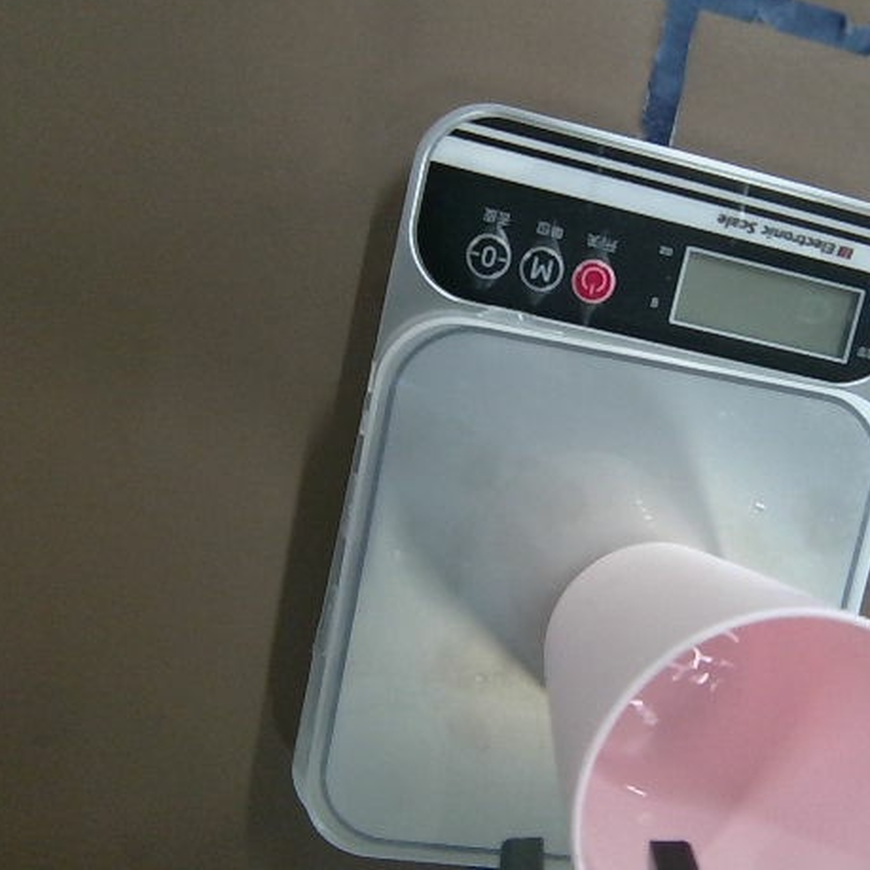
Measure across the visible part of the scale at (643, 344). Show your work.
Real span: about 14.6 cm
Edges: (354, 465), (868, 568)
Span in pixels = sqrt((868 - 354)^2 + (568 - 465)^2) = 524 px
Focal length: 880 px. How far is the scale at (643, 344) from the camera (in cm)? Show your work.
Distance = focal length * real span / span in pixels = 880 * 14.6 / 524 = 24.5 cm
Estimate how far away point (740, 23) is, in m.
0.256
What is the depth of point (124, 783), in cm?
25.9
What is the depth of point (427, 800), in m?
0.240
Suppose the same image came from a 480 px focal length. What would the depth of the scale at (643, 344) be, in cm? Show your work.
Distance = focal length * real span / span in pixels = 480 * 14.6 / 524 = 13.4 cm
